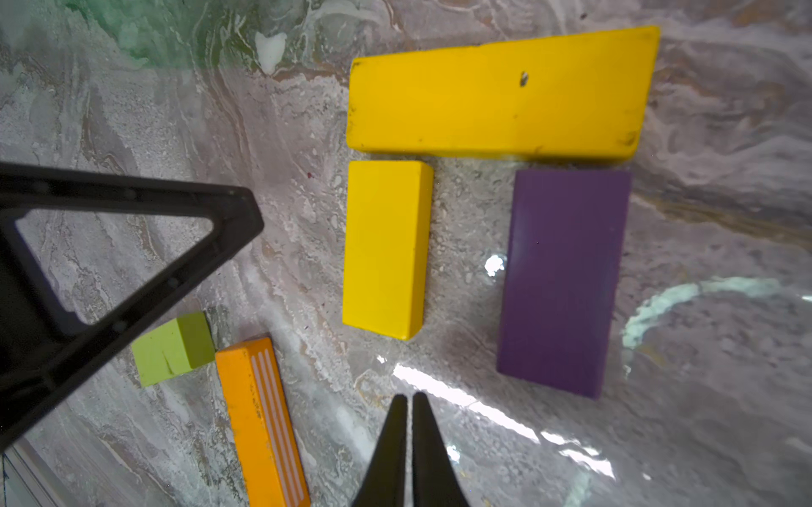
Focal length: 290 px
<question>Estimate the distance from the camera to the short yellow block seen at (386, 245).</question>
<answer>10.5 centimetres</answer>
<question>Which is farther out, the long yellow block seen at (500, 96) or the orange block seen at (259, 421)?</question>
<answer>the orange block</answer>
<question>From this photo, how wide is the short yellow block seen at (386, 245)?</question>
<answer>3.2 centimetres</answer>
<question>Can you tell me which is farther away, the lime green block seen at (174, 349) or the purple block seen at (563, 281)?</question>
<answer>the lime green block</answer>
